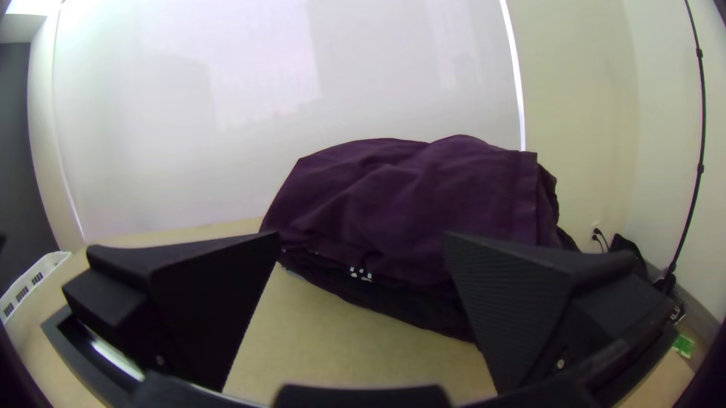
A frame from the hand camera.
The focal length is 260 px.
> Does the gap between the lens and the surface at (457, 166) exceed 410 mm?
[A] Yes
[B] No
B
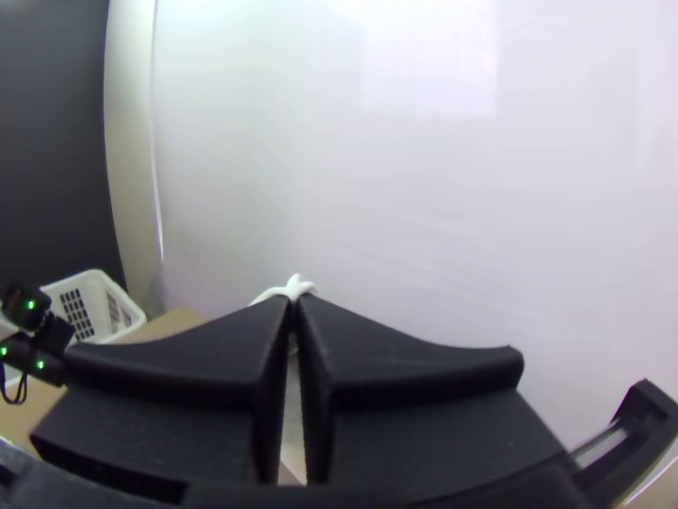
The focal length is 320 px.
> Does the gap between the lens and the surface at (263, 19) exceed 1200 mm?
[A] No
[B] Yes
A
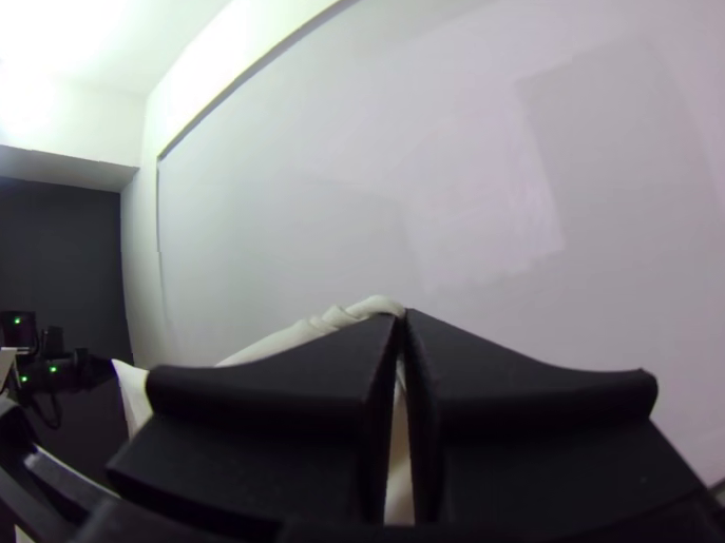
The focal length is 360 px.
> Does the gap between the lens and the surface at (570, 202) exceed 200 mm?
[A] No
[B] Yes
B
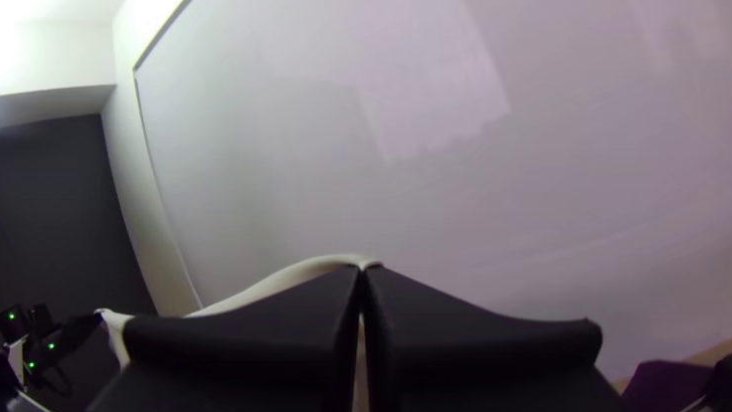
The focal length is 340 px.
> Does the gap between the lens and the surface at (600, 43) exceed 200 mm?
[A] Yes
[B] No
A
